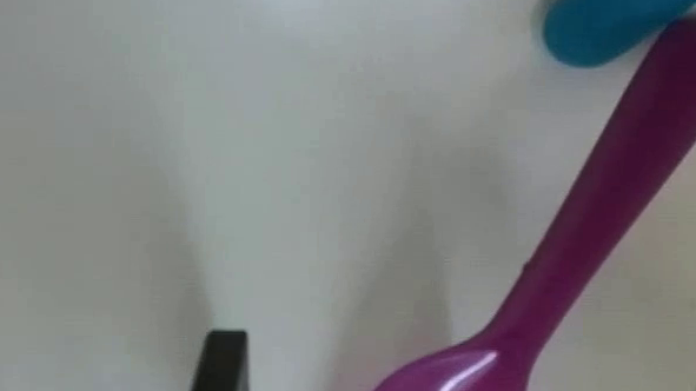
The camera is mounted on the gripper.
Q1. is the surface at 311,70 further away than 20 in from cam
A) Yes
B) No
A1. B) No

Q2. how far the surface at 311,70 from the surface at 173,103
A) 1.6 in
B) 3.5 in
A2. A) 1.6 in

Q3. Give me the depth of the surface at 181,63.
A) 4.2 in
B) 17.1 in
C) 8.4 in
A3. C) 8.4 in

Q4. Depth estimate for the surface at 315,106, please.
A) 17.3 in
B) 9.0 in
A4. B) 9.0 in

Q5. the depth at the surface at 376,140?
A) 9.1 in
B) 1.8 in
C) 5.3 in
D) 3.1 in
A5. A) 9.1 in

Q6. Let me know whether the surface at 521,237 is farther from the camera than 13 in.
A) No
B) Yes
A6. A) No

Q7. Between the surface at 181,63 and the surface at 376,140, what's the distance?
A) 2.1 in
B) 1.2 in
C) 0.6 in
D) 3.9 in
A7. A) 2.1 in

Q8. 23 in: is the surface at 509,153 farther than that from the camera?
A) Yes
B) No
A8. B) No

